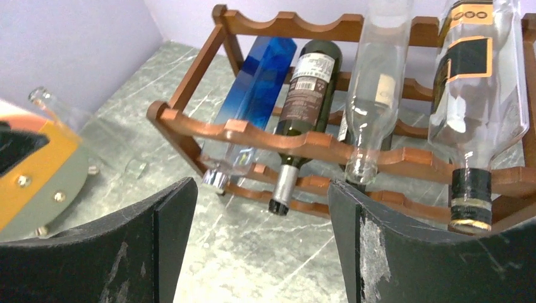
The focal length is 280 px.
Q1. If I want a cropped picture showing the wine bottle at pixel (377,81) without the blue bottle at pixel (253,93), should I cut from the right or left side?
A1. Left

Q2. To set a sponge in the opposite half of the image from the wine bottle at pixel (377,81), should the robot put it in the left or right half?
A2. Left

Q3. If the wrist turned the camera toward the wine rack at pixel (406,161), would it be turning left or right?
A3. Right

